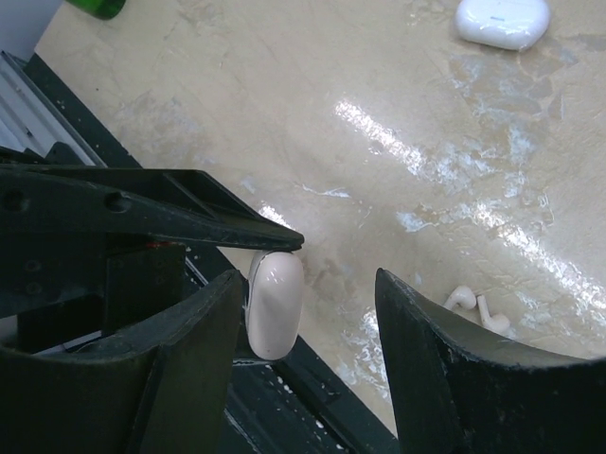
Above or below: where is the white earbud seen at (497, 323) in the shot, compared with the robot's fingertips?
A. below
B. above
A
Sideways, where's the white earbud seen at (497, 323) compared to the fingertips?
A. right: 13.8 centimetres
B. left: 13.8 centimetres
A
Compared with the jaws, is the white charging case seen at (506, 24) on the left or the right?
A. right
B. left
A
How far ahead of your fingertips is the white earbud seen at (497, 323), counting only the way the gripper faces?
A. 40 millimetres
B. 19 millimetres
A
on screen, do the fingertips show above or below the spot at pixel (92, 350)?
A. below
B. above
B
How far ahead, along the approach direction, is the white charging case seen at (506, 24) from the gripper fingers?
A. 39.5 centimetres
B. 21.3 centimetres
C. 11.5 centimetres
B
